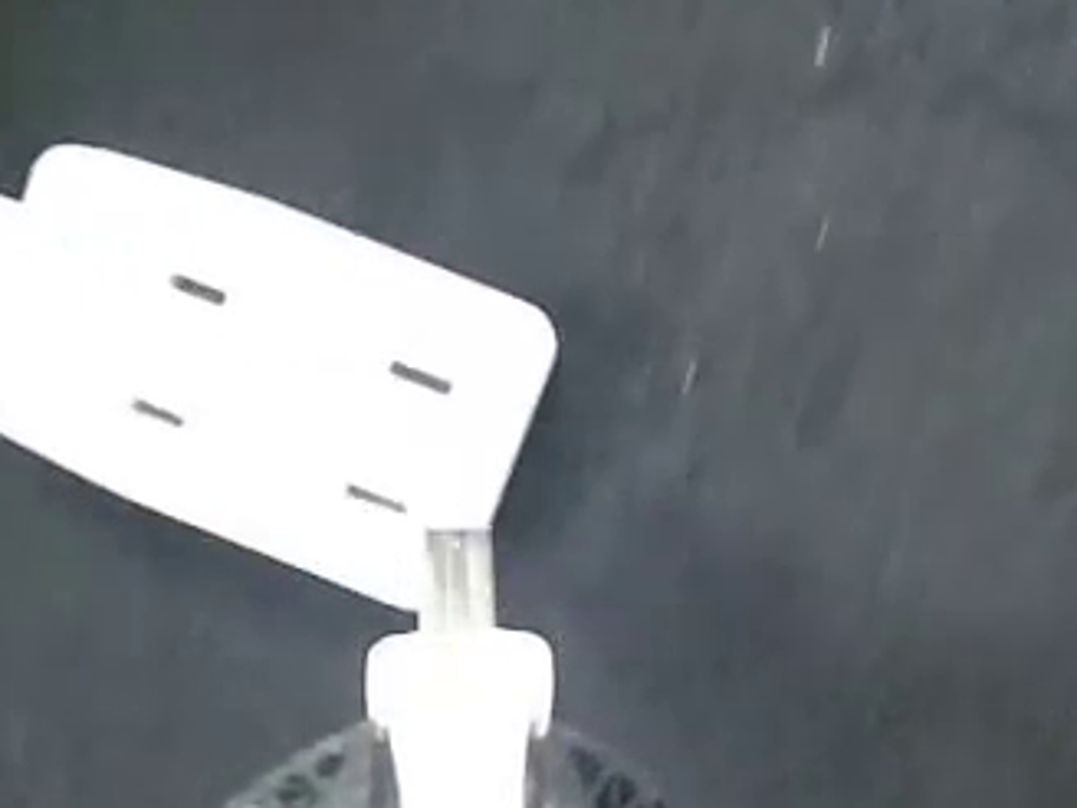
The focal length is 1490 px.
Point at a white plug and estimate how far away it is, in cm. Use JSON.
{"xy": [270, 376], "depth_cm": 14.8}
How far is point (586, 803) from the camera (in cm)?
11.8
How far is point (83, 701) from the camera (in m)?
0.163
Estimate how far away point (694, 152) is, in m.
0.149
